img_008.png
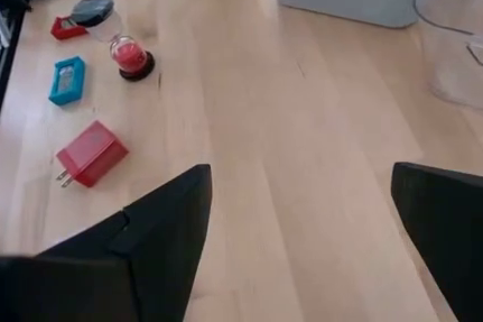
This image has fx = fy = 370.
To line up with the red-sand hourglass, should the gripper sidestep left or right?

left

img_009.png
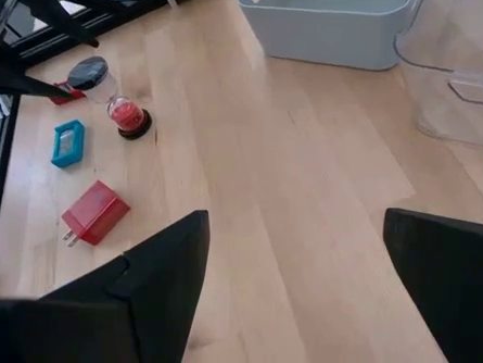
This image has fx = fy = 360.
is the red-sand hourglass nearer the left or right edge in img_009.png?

left

